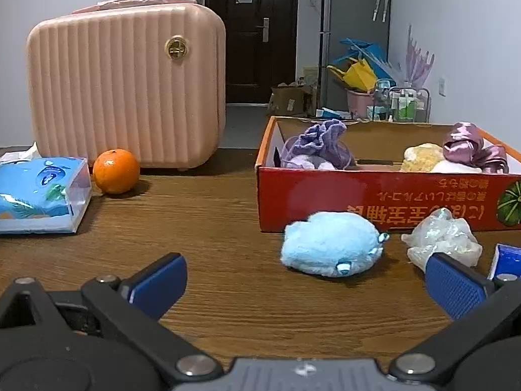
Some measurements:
To separate the blue tissue pack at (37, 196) from the blue plush by inserting the gripper between them, on which side of the blue tissue pack does it enter in the image, right or left?
right
If I exchange the positions of the blue plush and the blue tissue pack, which way does the blue tissue pack travel in this photo, right or left?
right
